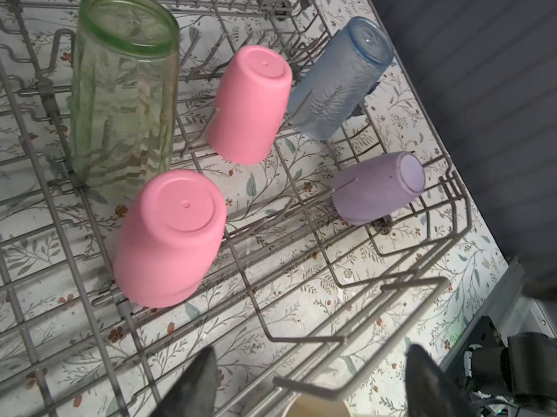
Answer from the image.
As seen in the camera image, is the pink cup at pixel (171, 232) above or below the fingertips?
The pink cup at pixel (171, 232) appears above the fingertips in the camera image.
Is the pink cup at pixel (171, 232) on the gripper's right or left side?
left
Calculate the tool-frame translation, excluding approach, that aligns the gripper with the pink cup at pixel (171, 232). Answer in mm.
It's 89 millimetres left and 35 millimetres down.
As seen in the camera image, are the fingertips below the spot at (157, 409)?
No.
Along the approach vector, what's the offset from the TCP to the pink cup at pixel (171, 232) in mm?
114 millimetres or so.
